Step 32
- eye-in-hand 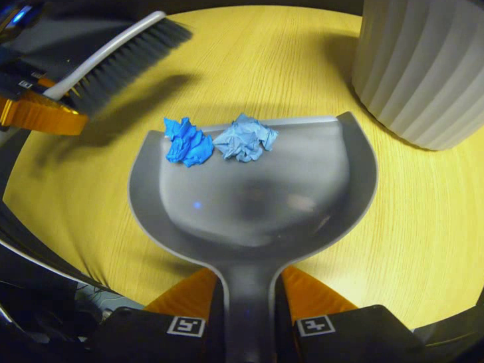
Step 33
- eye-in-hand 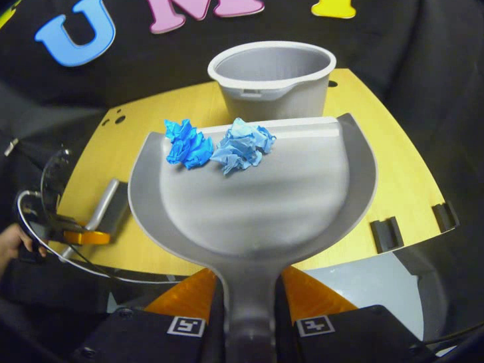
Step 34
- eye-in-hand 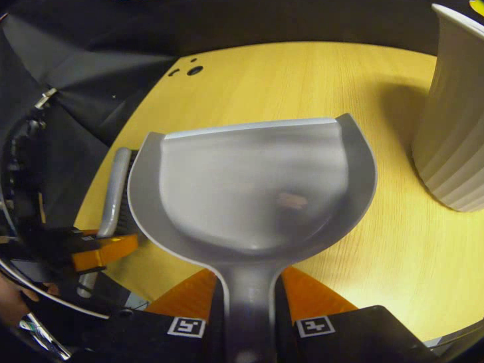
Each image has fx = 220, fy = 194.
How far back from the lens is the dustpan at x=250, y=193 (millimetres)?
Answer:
169 mm
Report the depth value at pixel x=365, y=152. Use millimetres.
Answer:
142 mm
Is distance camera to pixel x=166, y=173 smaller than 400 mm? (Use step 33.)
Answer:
yes
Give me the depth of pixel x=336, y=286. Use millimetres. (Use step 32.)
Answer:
136 mm
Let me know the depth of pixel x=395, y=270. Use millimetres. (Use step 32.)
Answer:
130 mm
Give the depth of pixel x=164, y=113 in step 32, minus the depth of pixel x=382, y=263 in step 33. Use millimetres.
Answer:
-541 mm
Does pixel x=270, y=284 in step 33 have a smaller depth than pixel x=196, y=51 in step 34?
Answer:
yes
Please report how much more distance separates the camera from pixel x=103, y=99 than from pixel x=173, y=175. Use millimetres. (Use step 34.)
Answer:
428 mm
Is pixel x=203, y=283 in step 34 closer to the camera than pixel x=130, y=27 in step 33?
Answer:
yes
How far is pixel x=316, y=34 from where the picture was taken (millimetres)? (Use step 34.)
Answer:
419 mm
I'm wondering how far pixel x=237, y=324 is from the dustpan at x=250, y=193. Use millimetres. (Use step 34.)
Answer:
111 mm
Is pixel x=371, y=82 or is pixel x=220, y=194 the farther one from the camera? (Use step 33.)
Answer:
pixel x=371, y=82
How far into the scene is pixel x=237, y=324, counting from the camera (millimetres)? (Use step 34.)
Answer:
80 mm
